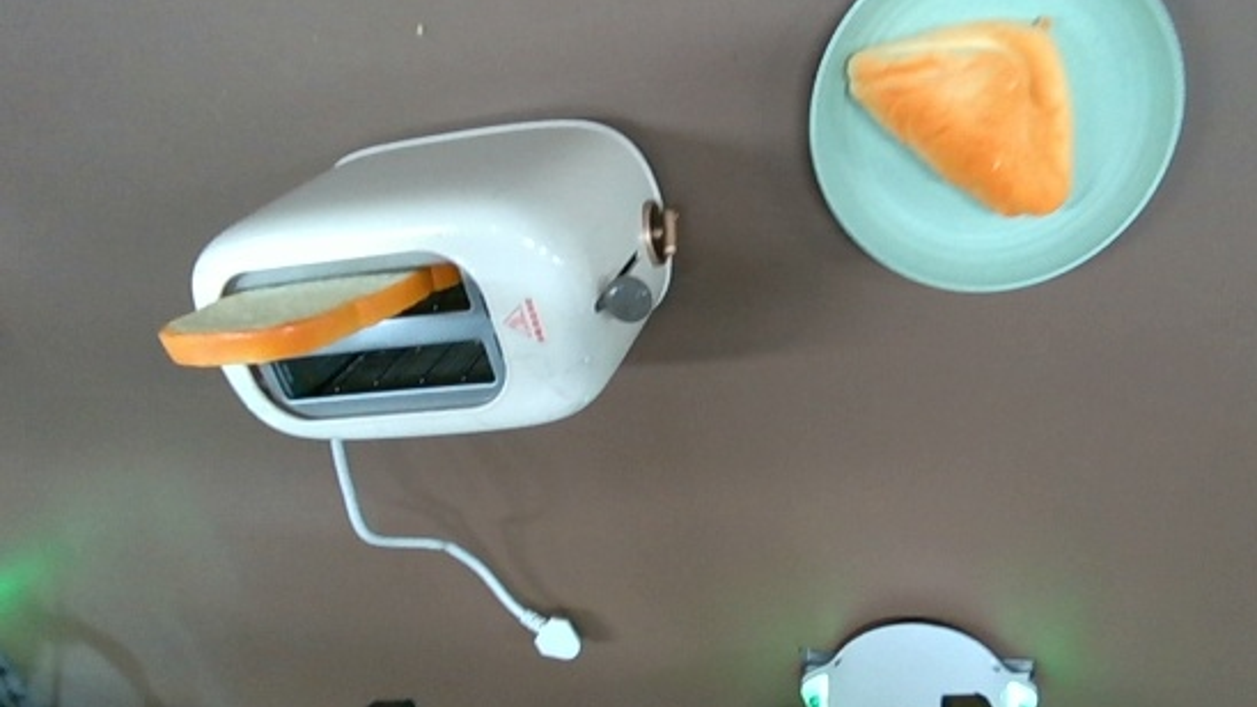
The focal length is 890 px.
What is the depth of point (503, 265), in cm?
42.2
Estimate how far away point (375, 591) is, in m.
0.787
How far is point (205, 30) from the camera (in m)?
0.558
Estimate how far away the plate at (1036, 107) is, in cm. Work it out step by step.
Real span ≈ 20.2 cm
Opposite edges: (810, 107), (1182, 107)
Span in the image = 1182 - 810 = 372 px
Distance = focal length · real span / span in the image = 890 · 20.2 / 372 = 48.3 cm
